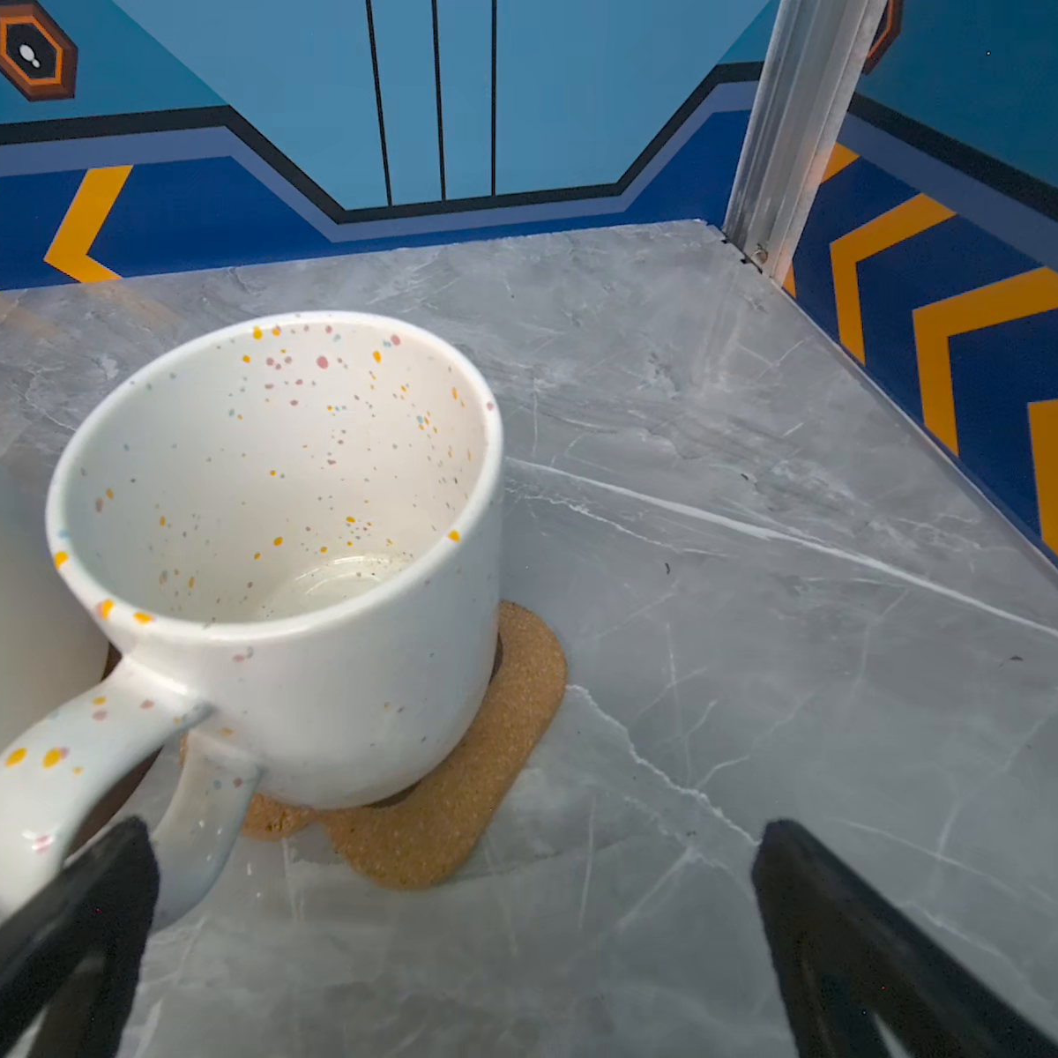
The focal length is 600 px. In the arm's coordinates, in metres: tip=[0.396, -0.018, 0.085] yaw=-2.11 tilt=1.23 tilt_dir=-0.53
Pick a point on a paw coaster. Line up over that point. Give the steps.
Paw coaster: pixel (462, 816)
Where the gripper would land: (466, 948)
Error right in the image ~ 0.000 m
Error up in the image ~ 0.028 m
Image right, in the arm's axes = (cos(yaw), sin(yaw)) = (cos(-2.11), sin(-2.11)) = (-0.513, -0.858)
Image up, in the arm's axes = (-sin(yaw), cos(yaw)) = (0.858, -0.513)
Move = error right * image right + error up * image up = 0.000 * (-0.513, -0.858) + 0.028 * (0.858, -0.513) = (0.024, -0.014) m
Goal = tip + move = (0.396, -0.018) + (0.024, -0.014) = (0.420, -0.032) m
Distance to move = sqrt(0.024**2 + (-0.014)**2) = 0.028 m
Lined up already (within 0.02 m)? 0.028 >= 0.02, so no
